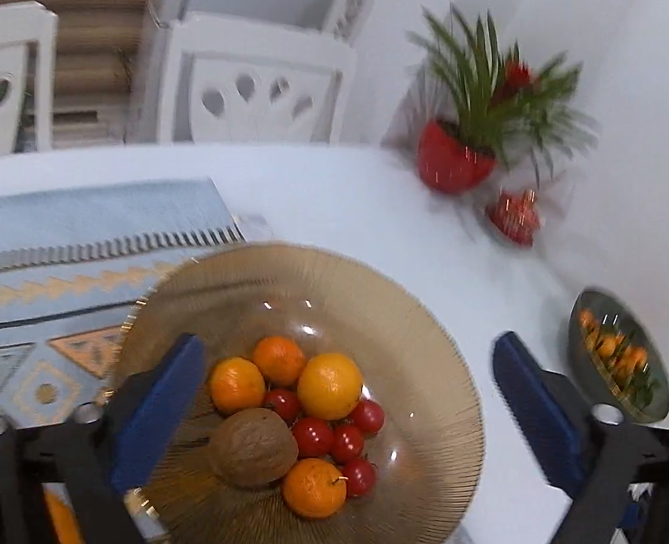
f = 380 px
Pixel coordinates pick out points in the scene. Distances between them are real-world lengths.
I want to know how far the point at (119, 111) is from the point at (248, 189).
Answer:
approx 145.2 cm
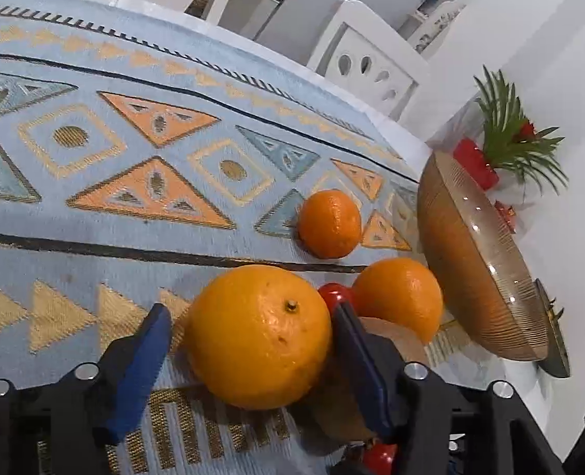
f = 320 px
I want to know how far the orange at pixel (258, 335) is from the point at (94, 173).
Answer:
approx 10.9 cm
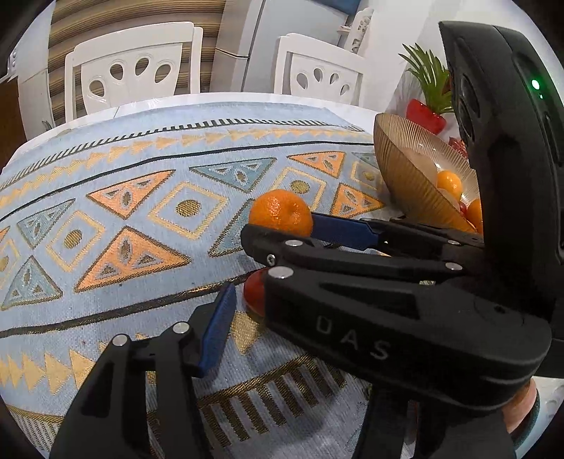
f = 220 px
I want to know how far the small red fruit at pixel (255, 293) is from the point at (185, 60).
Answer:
approx 63.4 cm
